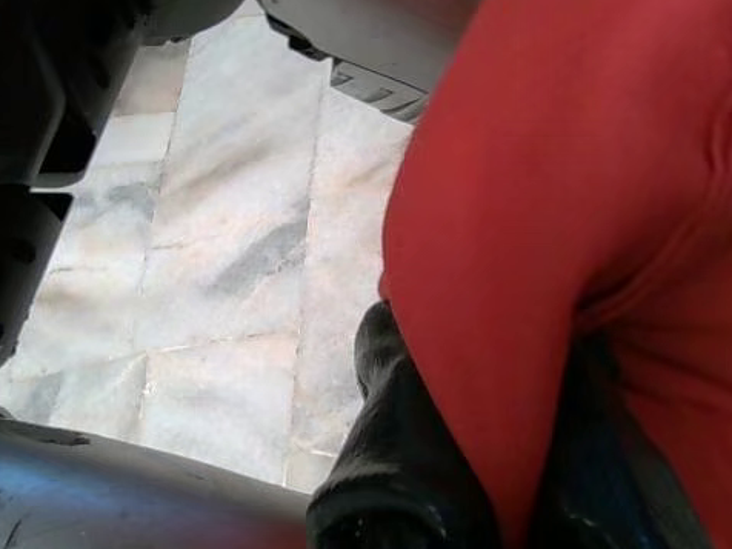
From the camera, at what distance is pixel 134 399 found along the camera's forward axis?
100.4 cm

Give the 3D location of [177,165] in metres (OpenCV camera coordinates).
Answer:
(-0.351, -0.203, 1.178)

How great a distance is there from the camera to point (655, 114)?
0.060 meters

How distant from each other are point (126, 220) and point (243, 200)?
0.288 m

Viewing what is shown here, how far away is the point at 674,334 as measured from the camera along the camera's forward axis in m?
0.082

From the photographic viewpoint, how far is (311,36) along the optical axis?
8.30 inches

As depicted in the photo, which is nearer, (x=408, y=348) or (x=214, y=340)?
(x=408, y=348)

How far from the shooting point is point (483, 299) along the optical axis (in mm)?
60

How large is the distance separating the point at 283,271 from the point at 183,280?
8.16 inches

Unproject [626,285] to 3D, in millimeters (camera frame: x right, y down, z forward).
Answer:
(30, 1, 70)

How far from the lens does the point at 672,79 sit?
0.196 feet

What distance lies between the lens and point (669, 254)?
0.226 ft

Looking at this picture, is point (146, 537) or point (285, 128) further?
point (285, 128)

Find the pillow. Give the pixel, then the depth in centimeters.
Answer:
(652,191), 6.1 centimeters

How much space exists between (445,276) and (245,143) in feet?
3.564

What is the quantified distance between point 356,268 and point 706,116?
2.701 feet

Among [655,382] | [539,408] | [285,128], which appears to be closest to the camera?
[539,408]

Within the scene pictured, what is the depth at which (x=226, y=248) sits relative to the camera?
40.38 inches
